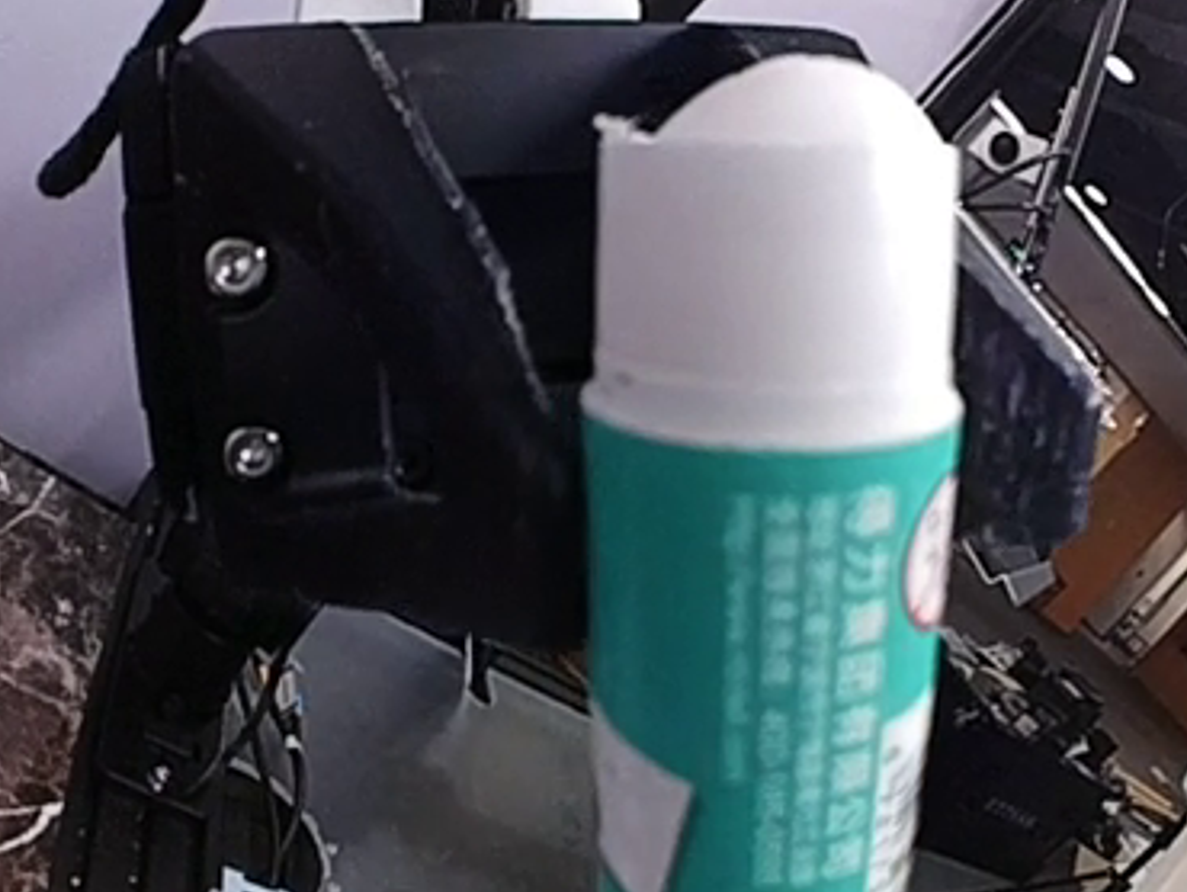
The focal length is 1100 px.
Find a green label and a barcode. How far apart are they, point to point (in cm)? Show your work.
Green label: pixel (765, 582), depth ≈ 6.1 cm
Barcode: pixel (909, 736), depth ≈ 6.9 cm
Gap across the image ≈ 1.5 cm
Depth gap = 6.9 - 6.1 = 0.8 cm
Distance = sqrt(gap across the image^2 + depth gap^2) = sqrt(1.5^2 + 0.8^2) = 1.7 cm
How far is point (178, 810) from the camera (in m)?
0.492
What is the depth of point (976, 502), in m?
0.101
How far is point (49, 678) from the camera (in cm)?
49.9
